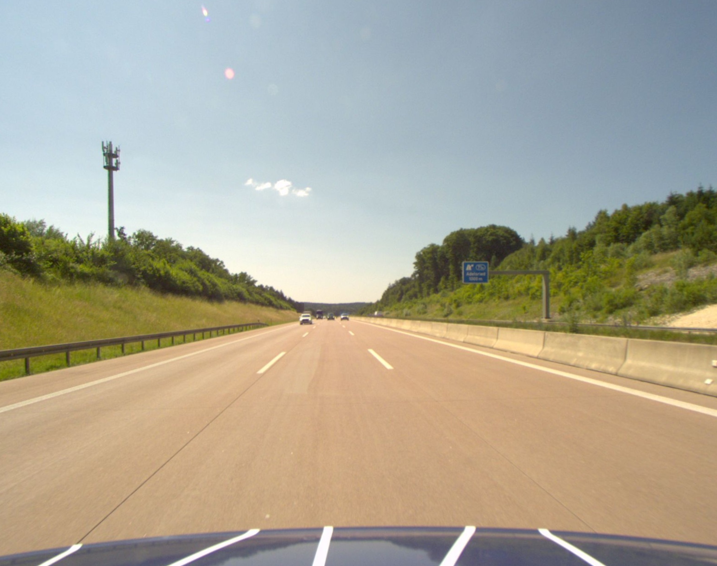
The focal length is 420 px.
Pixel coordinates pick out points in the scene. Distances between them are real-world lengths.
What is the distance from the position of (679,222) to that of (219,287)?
81.5 m

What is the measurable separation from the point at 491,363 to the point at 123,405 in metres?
9.90

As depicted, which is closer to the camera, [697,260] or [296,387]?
[296,387]

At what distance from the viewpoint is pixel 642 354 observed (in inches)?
351

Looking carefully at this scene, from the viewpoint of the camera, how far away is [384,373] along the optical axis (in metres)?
11.2

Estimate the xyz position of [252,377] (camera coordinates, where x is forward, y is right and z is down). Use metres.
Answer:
(10.78, -2.86, 2.53)

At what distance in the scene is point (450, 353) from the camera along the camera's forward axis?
15727 millimetres

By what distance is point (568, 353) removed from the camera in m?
11.5

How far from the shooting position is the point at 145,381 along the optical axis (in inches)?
413

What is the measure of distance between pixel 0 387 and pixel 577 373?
575 inches

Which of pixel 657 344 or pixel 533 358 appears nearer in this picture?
pixel 657 344

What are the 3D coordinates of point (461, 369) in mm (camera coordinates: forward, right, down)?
(11646, 2752, 2415)

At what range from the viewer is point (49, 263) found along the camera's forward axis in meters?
28.0

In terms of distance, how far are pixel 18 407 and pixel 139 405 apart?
96.9 inches

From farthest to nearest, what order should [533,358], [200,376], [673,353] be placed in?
[533,358], [200,376], [673,353]

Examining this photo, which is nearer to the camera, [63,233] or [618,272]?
[63,233]

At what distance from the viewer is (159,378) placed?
11.0 metres

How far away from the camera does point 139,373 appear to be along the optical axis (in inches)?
476

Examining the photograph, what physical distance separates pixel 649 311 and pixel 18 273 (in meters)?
52.7

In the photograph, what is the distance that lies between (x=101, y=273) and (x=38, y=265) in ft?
25.4

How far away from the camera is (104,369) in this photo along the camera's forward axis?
43.5 feet

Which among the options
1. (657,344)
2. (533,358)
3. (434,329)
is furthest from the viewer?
(434,329)

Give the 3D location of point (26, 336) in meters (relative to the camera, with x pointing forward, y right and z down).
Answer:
(16.94, -14.40, 2.33)
